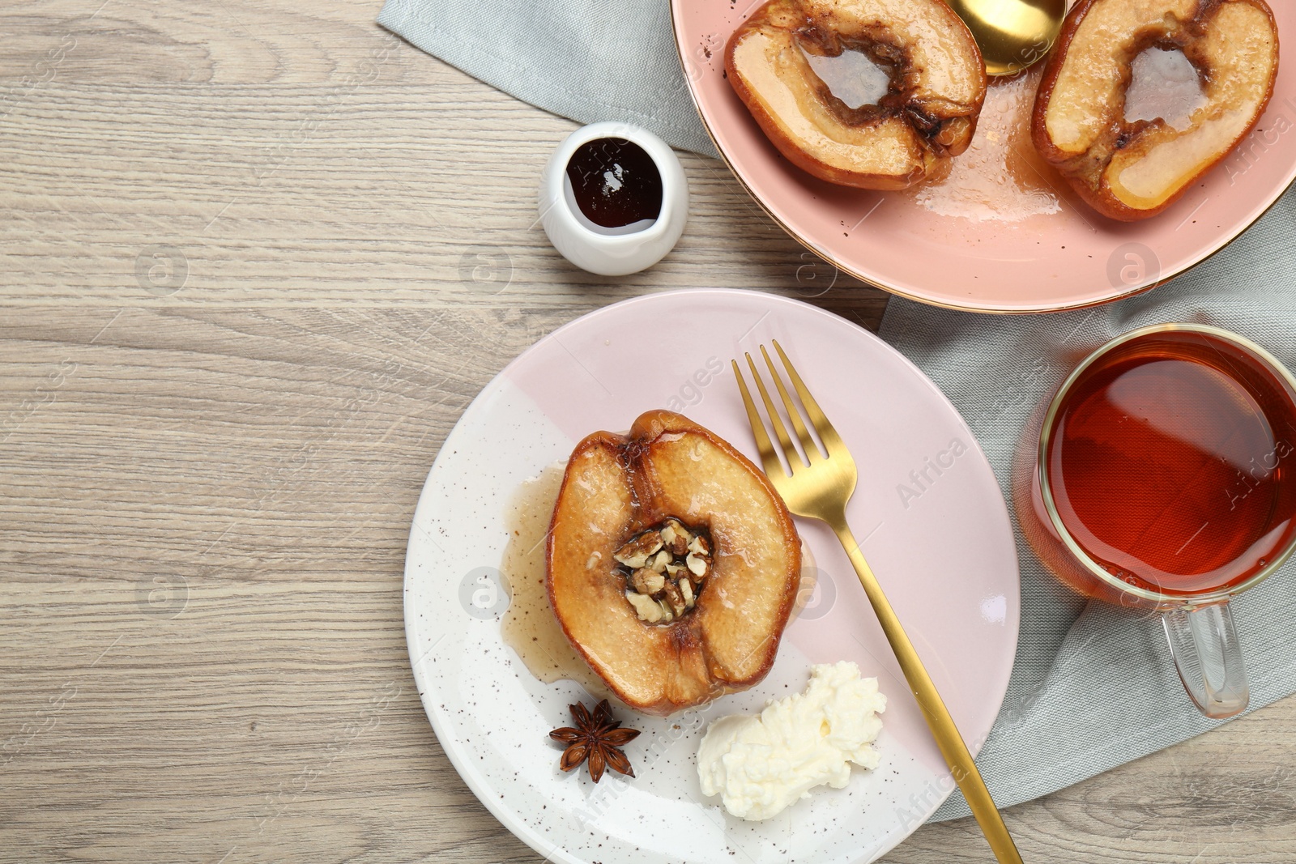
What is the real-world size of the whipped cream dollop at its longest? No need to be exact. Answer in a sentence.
At full length, the whipped cream dollop measures close to 7cm.
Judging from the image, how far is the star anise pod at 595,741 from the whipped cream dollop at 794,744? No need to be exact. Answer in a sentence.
The distance separating the star anise pod at 595,741 and the whipped cream dollop at 794,744 is roughly 7cm.
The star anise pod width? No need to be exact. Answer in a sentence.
The physical width of the star anise pod comes out to 3cm.
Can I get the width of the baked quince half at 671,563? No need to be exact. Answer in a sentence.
The physical width of the baked quince half at 671,563 comes out to 8cm.
